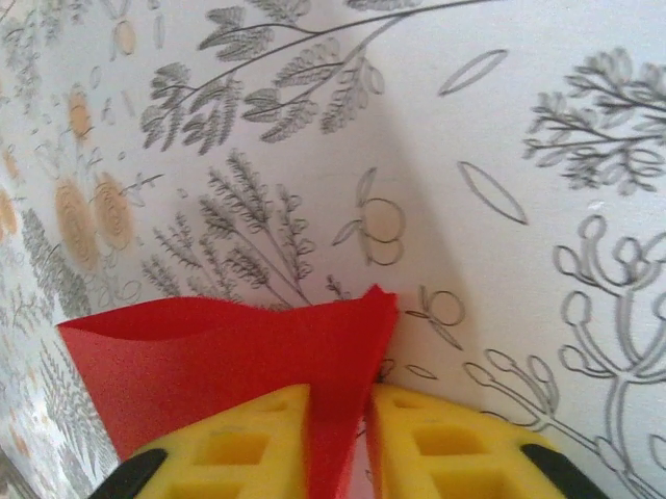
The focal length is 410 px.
Report the point-to-point distance between the spot at pixel (x=205, y=79) and the spot at pixel (x=96, y=218). (in cm) Digits only.
9.5
Relative to the camera, is the spot at pixel (x=96, y=218) nearer than the spot at pixel (x=205, y=79)?
Nope
Could you check which is nearer to the camera, the spot at pixel (x=230, y=110) or the spot at pixel (x=146, y=397)?
spot at pixel (x=230, y=110)
The spot at pixel (x=179, y=295) vs the spot at pixel (x=363, y=102): is the first one farther from the camera?
Yep
Find the depth of the spot at pixel (x=232, y=214). (in cm) Digits only.
10.8
